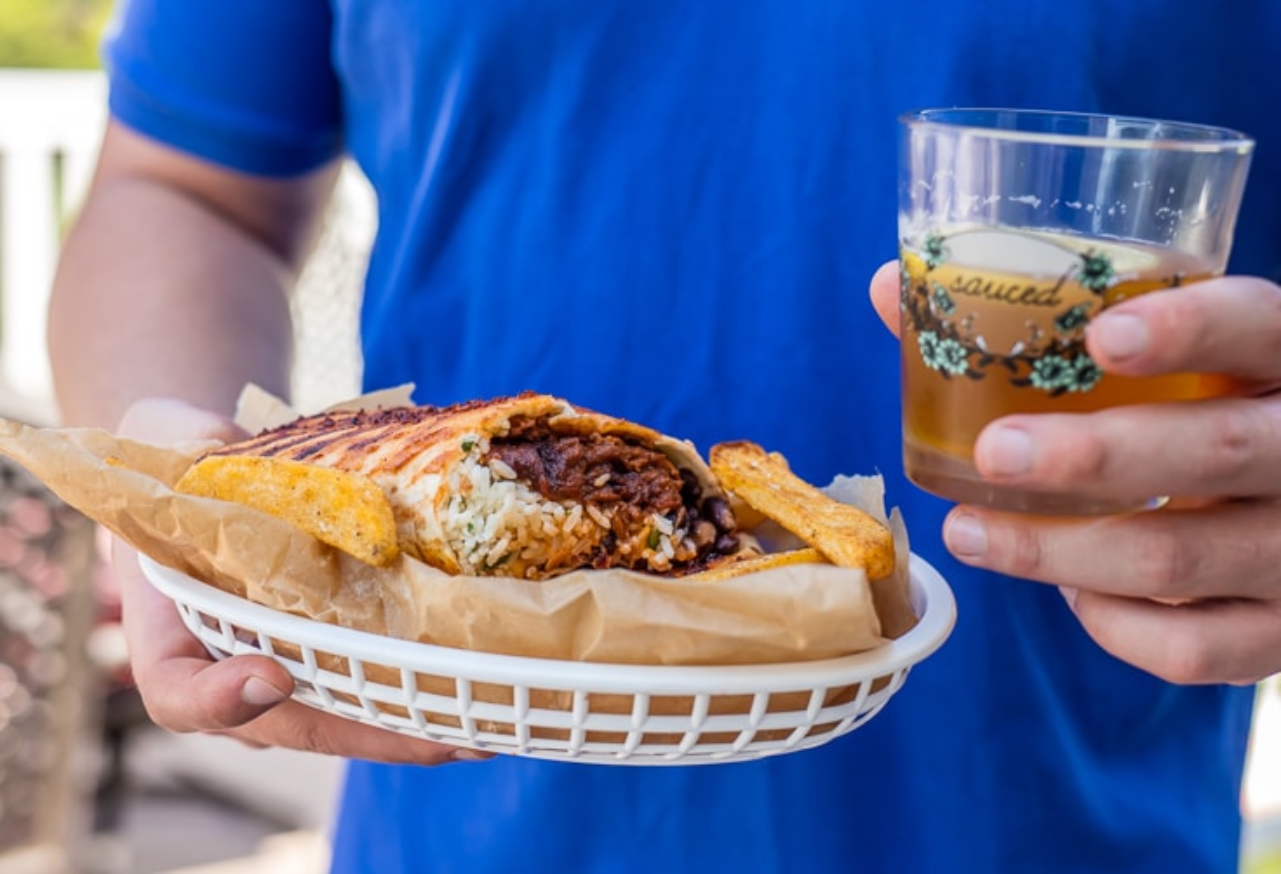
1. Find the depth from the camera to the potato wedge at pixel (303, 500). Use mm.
600 mm.
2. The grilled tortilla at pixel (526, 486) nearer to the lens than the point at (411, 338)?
Yes.
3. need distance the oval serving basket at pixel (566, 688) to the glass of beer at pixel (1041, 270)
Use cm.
15.9 cm.
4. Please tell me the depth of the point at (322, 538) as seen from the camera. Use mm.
596 mm.
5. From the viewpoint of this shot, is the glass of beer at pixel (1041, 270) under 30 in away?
Yes.
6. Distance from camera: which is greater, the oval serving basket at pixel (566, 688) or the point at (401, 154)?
The point at (401, 154).
